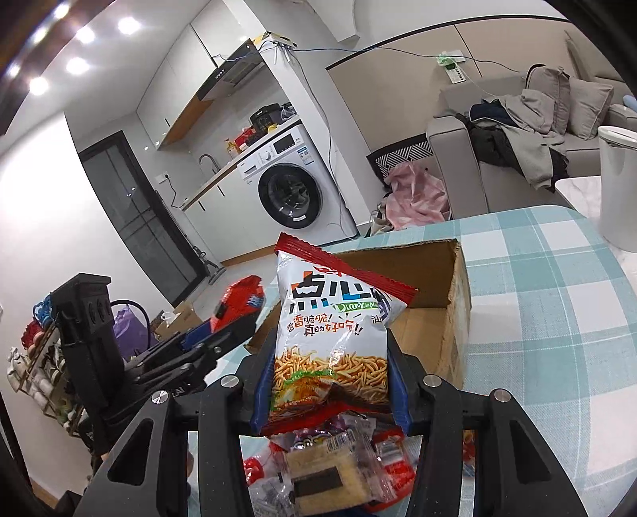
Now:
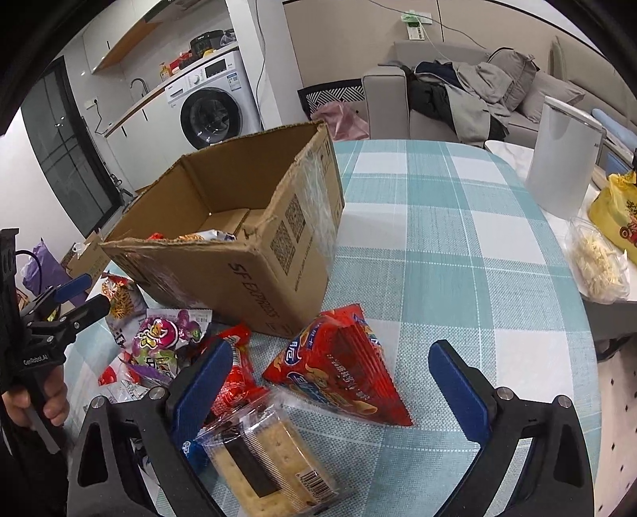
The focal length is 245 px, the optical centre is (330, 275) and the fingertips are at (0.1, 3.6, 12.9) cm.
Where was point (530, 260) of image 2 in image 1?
[615, 324]
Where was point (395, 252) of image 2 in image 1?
[514, 343]
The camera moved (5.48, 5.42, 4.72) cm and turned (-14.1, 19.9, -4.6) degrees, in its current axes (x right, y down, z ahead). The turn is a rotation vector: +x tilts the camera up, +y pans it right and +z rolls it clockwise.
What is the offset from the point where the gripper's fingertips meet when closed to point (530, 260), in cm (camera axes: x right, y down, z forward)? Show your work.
Same point in image 1: (615, 324)
Lens distortion: too large to triangulate
Depth ≈ 20.5 cm
Right of the camera ≈ 22.4 cm
Down from the camera ≈ -1.7 cm
From the fingertips = (right, down, depth) − fingertips = (22.4, -1.7, 20.5) − (0.1, 3.6, 12.9) = (22.3, -5.3, 7.6) cm
Between the fingers? no
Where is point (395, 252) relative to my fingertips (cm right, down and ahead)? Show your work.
Same point in image 1: (514, 343)
Lens distortion: too large to triangulate
Depth ≈ 24.5 cm
Right of the camera ≈ 6.7 cm
Down from the camera ≈ -2.4 cm
From the fingertips = (right, down, depth) − fingertips = (6.7, -2.4, 24.5) − (0.1, 3.6, 12.9) = (6.6, -6.0, 11.6) cm
Between the fingers? no
